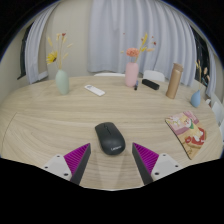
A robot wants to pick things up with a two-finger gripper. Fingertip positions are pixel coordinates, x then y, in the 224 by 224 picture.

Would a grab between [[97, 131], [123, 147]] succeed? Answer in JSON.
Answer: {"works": false, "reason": "too_narrow"}

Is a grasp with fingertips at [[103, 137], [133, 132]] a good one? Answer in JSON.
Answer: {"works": false, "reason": "finger_hits_object"}

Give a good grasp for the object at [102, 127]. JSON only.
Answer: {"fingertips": [[94, 141], [122, 134]]}

